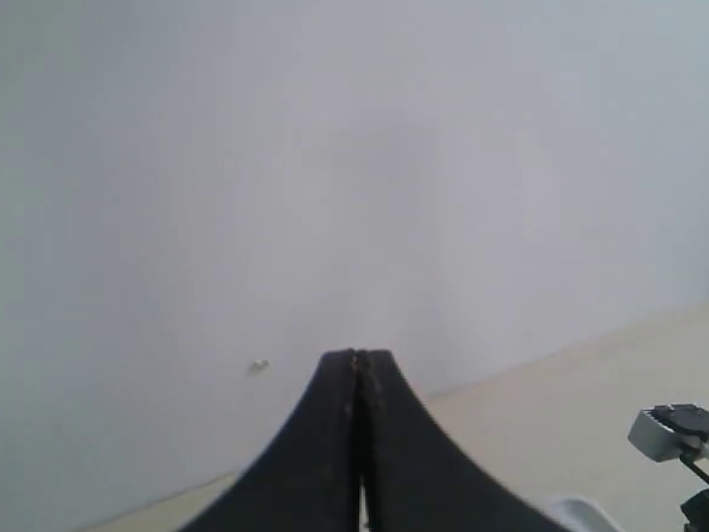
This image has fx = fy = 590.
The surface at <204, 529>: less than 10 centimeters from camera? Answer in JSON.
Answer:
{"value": true}
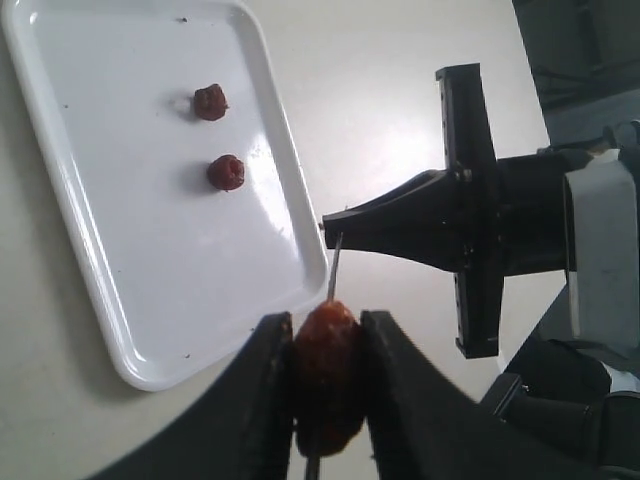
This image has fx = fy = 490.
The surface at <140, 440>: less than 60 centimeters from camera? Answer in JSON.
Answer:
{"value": true}
